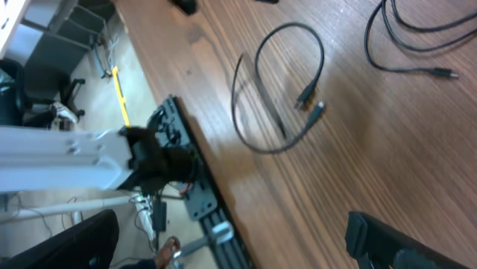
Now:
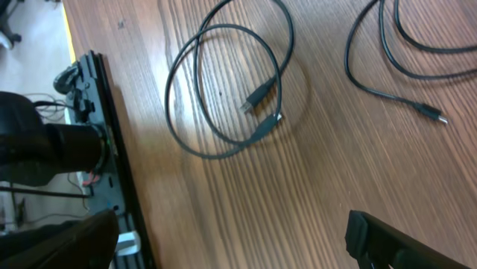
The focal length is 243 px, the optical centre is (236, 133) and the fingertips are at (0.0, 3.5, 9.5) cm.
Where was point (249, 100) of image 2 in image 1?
[300, 99]
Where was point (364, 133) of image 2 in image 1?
[395, 101]
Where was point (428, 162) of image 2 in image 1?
[454, 109]
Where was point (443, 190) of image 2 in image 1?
[472, 127]
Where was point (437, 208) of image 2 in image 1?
[472, 142]
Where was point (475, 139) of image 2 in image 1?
out of view
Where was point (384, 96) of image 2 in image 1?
[404, 70]
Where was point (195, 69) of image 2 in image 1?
[252, 88]
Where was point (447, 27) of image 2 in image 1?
[437, 12]
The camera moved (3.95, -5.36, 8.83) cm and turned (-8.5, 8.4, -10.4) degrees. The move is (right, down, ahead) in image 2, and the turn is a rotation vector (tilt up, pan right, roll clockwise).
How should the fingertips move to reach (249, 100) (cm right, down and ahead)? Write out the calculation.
In image 1: (300, 99)
Lens distortion: small
Without the rotation = (300, 99) rotated by (8.5, -8.4, 10.4) degrees = (273, 72)
Parallax in y = 72 − 100 = -28 px
Pixels from centre = 72 − 133 = -61 px
Depth = (focal length × move down − pixels from centre × move ahead) ÷ parallax = (243 × (-5.36) − (-61) × 8.83) ÷ (-28) = (-1302.48 − (-538.63)) ÷ (-28) = -763.85 ÷ (-28) = 27.3 cm
Right of the camera = (x − centre x) × depth ÷ focal length = (249 − 236) × 27.3 ÷ 243 = 1.5 cm
Down from the camera = (y − centre y) × depth ÷ focal length = (100 − 133) × 27.3 ÷ 243 = -3.7 cm
Offset = (right, down, depth) − fingertips = (1.5, -3.7, 27.3) − (0.0, 3.5, 9.5) = (1.5, -7.2, 17.8) cm
Between the fingers? no
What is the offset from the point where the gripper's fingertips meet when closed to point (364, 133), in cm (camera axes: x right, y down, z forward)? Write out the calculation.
In image 1: (395, 101)
Lens distortion: small
Without the rotation = (395, 101) rotated by (8.5, -8.4, 10.4) degrees = (357, 92)
Parallax in y = 92 − 133 = -41 px
Pixels from centre = 92 − 133 = -41 px
Depth = (focal length × move down − pixels from centre × move ahead) ÷ parallax = (243 × (-5.36) − (-41) × 8.83) ÷ (-41) = (-1302.48 − (-362.03)) ÷ (-41) = -940.45 ÷ (-41) = 22.9 cm
Right of the camera ≈ 12.2 cm
Down from the camera ≈ -0.1 cm
Offset = (right, down, depth) − fingertips = (12.2, -0.1, 22.9) − (0.0, 3.5, 9.5) = (12.2, -3.6, 13.4) cm
Between the fingers? no
